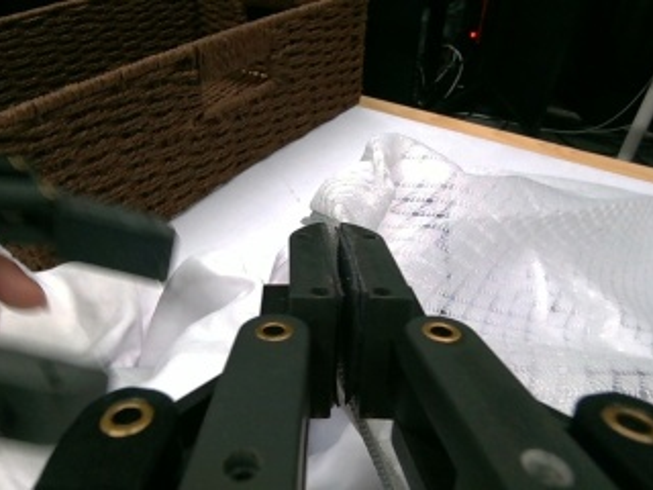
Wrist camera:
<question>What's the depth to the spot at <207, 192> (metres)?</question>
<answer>Roughly 0.368 metres from the viewpoint.</answer>
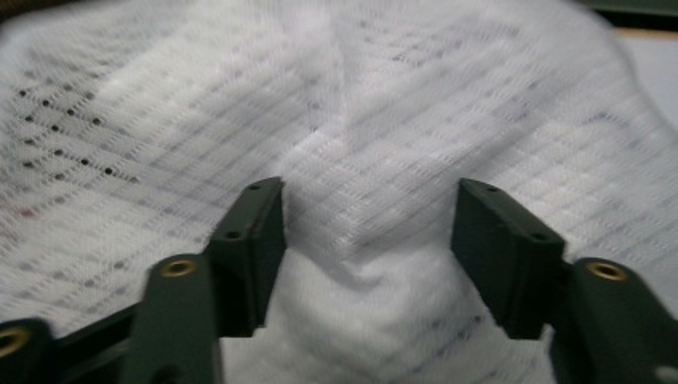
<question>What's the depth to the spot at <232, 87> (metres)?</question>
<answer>Roughly 0.138 metres from the viewpoint.</answer>
